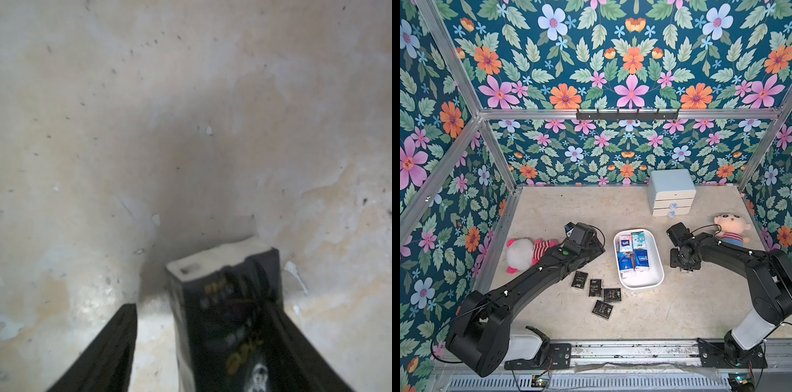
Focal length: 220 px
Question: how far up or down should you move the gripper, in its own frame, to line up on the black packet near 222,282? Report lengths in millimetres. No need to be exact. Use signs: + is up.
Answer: 24

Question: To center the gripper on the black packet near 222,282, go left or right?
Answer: right

